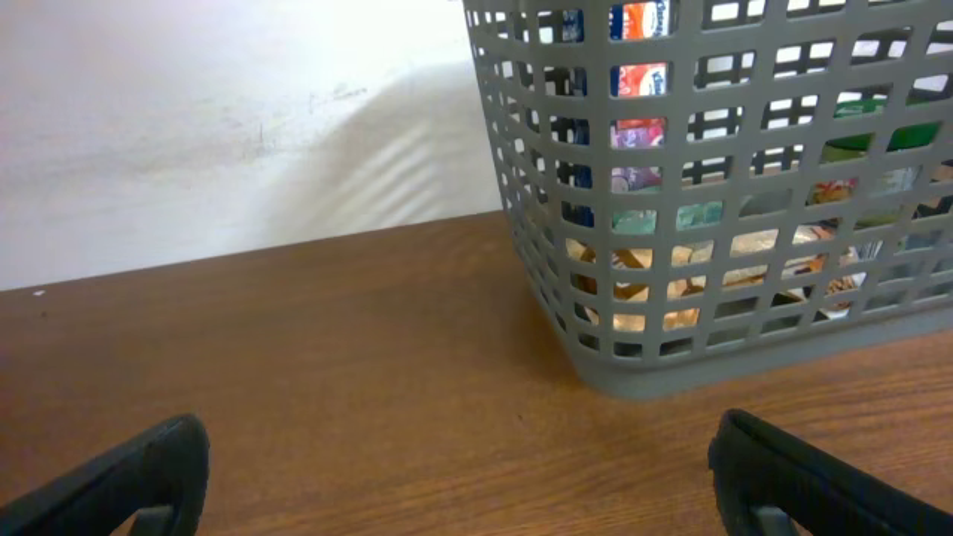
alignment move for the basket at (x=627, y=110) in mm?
63 millimeters to the right; 43 millimeters up
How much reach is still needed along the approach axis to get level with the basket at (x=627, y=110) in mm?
141 millimeters
